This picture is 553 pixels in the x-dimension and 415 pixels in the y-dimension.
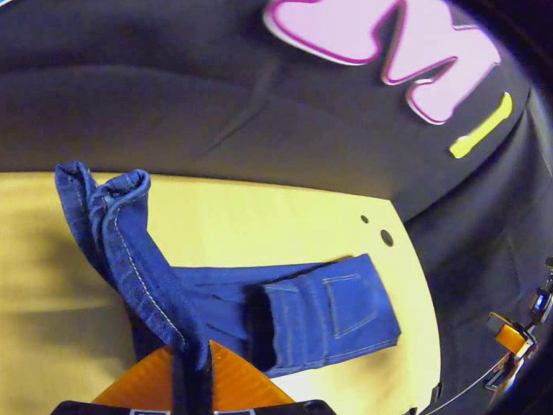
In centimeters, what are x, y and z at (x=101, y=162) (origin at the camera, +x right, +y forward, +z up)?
(-21.8, 26.5, 7.2)

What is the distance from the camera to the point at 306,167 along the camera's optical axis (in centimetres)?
44.6

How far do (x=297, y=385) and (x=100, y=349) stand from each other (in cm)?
28.1

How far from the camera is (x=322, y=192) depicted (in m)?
0.608

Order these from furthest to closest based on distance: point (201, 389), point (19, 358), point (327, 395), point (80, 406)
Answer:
point (327, 395)
point (19, 358)
point (201, 389)
point (80, 406)

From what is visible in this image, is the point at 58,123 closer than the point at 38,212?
Yes

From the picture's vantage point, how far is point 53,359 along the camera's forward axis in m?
0.150

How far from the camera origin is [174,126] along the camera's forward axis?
255 mm

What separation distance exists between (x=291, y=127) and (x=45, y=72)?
11.39 inches

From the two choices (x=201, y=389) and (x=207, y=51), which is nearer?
(x=201, y=389)

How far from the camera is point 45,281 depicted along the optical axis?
20.0cm

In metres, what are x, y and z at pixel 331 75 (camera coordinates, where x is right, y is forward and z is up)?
(0.076, 0.251, 0.167)

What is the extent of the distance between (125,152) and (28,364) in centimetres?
33.0

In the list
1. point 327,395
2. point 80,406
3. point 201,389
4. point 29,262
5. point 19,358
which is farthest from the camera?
point 327,395

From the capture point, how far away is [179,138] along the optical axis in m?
0.280

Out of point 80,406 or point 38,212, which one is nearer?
point 80,406

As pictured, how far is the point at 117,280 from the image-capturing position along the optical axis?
0.340 feet

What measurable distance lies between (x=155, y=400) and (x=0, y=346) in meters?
0.285

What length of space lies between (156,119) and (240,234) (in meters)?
0.248

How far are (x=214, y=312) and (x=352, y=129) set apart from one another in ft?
1.160

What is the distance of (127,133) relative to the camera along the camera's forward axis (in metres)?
0.237

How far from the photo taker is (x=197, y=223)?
1.251 ft

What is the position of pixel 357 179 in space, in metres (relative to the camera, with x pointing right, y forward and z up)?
(0.190, 0.560, 0.073)
